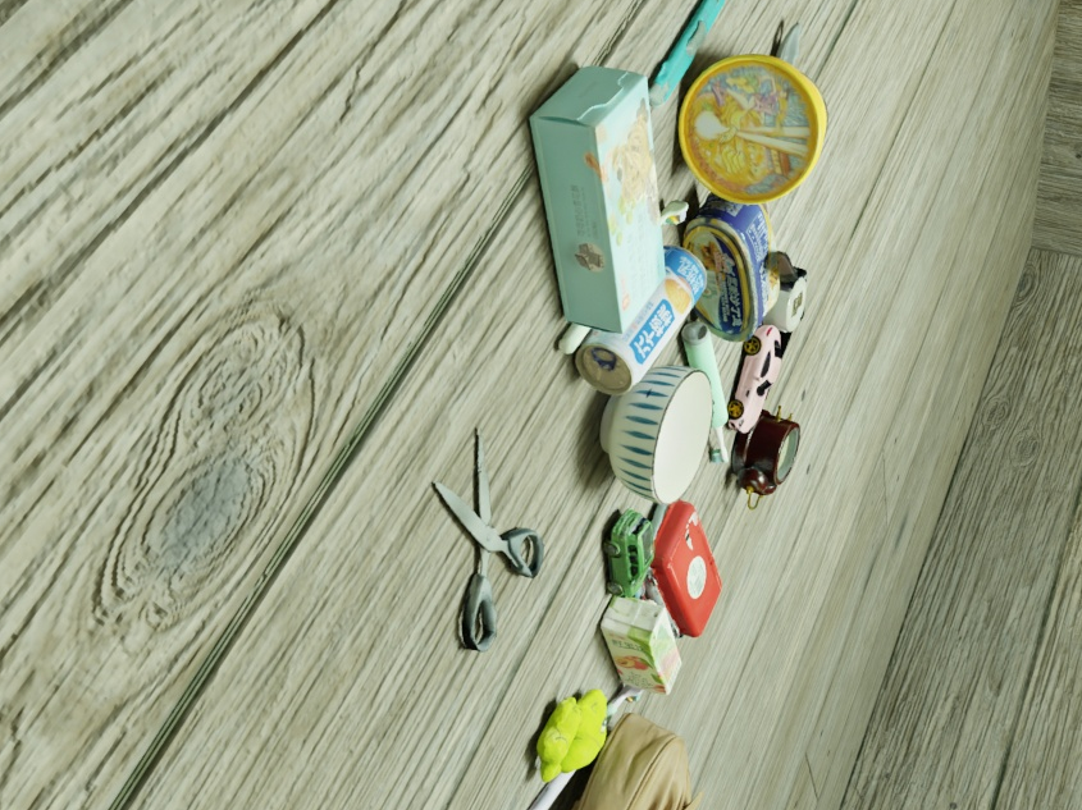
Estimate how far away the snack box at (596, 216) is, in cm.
81.5
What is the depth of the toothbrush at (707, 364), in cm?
116.5
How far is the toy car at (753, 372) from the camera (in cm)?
127.7
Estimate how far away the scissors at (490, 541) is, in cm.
82.5
